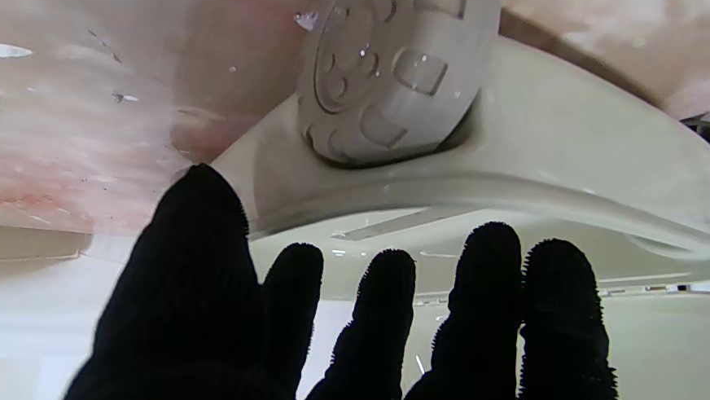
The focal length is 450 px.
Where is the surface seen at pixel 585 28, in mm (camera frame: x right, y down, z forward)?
(72, -55, 152)

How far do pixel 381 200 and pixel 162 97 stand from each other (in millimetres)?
132

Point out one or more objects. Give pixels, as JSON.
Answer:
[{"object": "open beige hard-shell suitcase", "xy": [587, 163]}]

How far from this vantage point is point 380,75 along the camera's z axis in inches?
3.60

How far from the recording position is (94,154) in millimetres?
241

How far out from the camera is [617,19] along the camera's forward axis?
14.9 cm

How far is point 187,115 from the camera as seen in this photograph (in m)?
0.200

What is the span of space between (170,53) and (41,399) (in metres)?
0.441

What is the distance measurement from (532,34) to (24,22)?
169mm

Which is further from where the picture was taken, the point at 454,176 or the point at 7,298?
the point at 7,298

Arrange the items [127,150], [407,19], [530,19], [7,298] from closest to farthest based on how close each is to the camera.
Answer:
[407,19] → [530,19] → [127,150] → [7,298]

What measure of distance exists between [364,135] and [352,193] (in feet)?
0.044

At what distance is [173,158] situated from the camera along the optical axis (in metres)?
0.249

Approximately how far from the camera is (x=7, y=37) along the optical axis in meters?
0.143

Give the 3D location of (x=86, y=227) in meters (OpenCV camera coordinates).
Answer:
(-0.262, 0.027, 0.404)

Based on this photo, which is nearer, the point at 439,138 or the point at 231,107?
the point at 439,138

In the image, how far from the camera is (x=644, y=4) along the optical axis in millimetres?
143

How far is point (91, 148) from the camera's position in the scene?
0.767 feet
